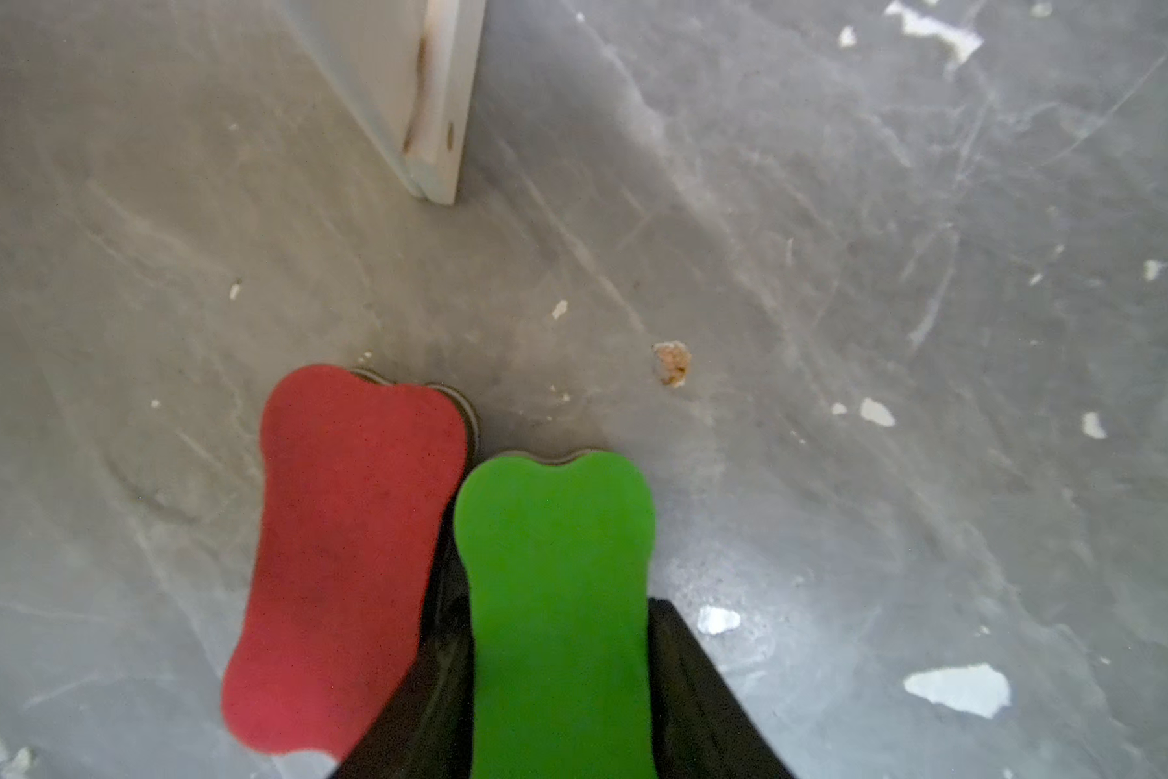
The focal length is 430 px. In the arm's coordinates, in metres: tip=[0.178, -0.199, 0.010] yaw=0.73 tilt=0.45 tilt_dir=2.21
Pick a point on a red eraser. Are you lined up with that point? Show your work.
Red eraser: pixel (352, 540)
Going straight down, the gripper lands at: (554, 623)
Gap right in the picture ≈ -0.041 m
Gap up in the picture ≈ 0.020 m
Picture right, in the arm's axes = (cos(yaw), sin(yaw)) = (cos(0.73), sin(0.73)) = (0.745, 0.667)
Picture up, in the arm's axes = (-sin(yaw), cos(yaw)) = (-0.667, 0.745)
Move = gap right × picture right + gap up × picture up = -0.041 × (0.745, 0.667) + 0.020 × (-0.667, 0.745) = (-0.044, -0.012) m
Target = tip + move = (0.178, -0.199) + (-0.044, -0.012) = (0.134, -0.211) m
Distance to move = √((-0.044)² + (-0.012)²) = 0.046 m
Lined up (within 0.02 m)? 0.046 ≥ 0.02, so no
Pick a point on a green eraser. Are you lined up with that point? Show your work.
Green eraser: pixel (556, 525)
Going straight down, the gripper lands at: (554, 623)
Gap right in the picture ≈ 0.000 m
Gap up in the picture ≈ 0.024 m
Picture right, in the arm's axes = (cos(yaw), sin(yaw)) = (cos(0.73), sin(0.73)) = (0.745, 0.667)
Picture up, in the arm's axes = (-sin(yaw), cos(yaw)) = (-0.667, 0.745)
Move = gap right × picture right + gap up × picture up = 0.000 × (0.745, 0.667) + 0.024 × (-0.667, 0.745) = (-0.016, 0.018) m
Target = tip + move = (0.178, -0.199) + (-0.016, 0.018) = (0.162, -0.181) m
Distance to move = √((-0.016)² + 0.018²) = 0.024 m
Lined up (within 0.02 m)? 0.024 ≥ 0.02, so no
